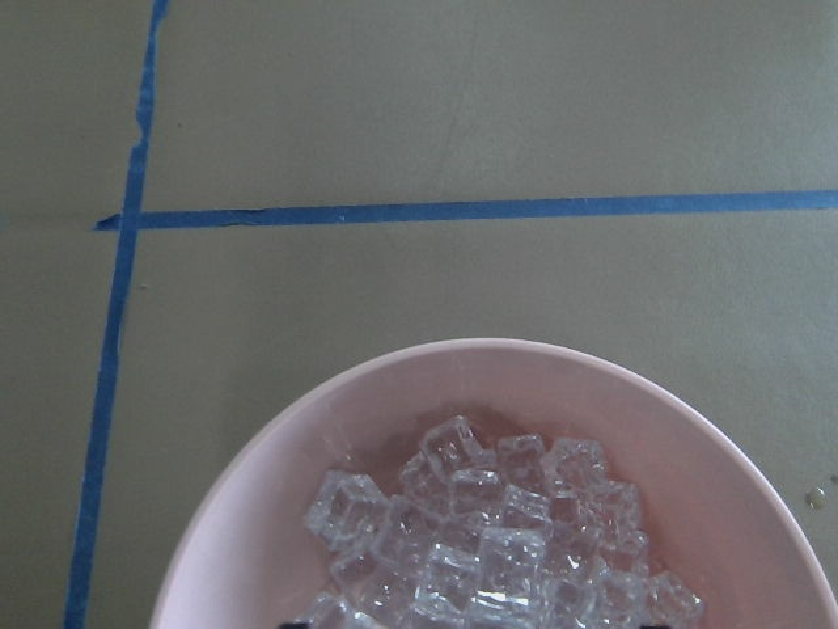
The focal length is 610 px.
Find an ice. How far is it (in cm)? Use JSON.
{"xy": [345, 514], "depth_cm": 24.2}
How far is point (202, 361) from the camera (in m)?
0.302
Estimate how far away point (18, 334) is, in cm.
30.9
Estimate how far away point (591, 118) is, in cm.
33.1
